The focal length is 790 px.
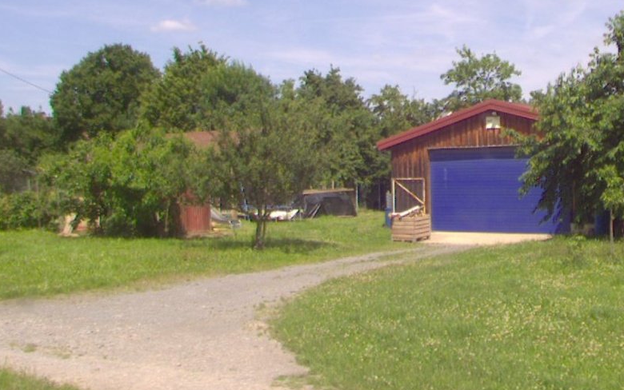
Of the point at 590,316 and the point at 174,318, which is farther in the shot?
the point at 174,318

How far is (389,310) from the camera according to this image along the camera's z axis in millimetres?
10504

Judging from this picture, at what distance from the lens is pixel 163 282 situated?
16800 mm

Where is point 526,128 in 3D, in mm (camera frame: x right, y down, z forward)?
(8070, -2429, 28721)

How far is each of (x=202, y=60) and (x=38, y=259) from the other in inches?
1702

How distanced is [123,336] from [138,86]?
55685 mm

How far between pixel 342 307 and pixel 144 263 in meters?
8.52

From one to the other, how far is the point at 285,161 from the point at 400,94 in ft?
144

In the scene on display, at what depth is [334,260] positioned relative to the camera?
21.5 metres

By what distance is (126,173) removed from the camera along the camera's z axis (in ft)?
79.4

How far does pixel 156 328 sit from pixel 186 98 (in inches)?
1911

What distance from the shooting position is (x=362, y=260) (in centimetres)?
2080

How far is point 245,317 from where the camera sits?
11943mm

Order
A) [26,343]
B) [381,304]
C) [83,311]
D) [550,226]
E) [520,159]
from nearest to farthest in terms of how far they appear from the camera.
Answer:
[26,343] < [381,304] < [83,311] < [520,159] < [550,226]

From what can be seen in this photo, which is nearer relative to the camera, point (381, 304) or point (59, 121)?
point (381, 304)

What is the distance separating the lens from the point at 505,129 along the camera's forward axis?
23911 millimetres

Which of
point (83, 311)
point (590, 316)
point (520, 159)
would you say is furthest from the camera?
point (520, 159)

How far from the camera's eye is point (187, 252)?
20.1 meters

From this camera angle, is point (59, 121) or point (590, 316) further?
point (59, 121)

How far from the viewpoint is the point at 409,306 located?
10765 mm

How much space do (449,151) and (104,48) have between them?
43.0 meters

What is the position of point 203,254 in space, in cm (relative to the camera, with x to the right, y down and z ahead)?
(-266, 145, 2041)

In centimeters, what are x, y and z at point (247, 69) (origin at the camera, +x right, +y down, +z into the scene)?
(-457, -890, 5889)
